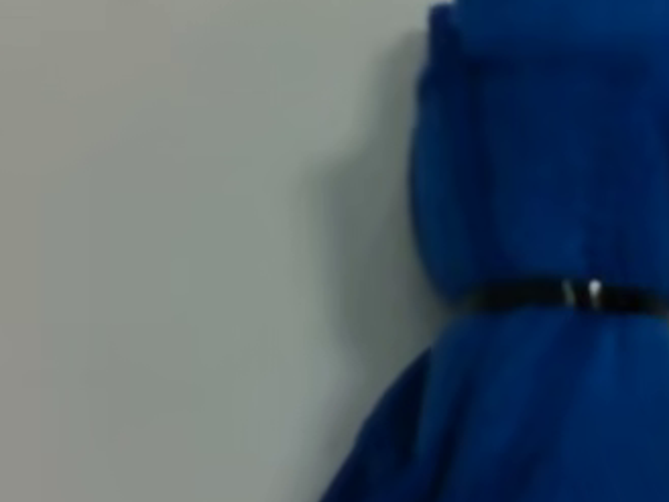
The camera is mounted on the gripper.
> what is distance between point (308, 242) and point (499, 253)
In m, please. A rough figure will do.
Approx. 0.06 m.
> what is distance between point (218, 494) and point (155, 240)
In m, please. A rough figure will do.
Approx. 0.06 m.
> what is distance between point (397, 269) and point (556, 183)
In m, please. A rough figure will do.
Approx. 0.06 m.
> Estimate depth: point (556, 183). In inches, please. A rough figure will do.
Approx. 9 in.
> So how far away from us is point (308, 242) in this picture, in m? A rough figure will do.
Approx. 0.27 m.
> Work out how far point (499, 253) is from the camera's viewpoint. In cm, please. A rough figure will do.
Approx. 23 cm.
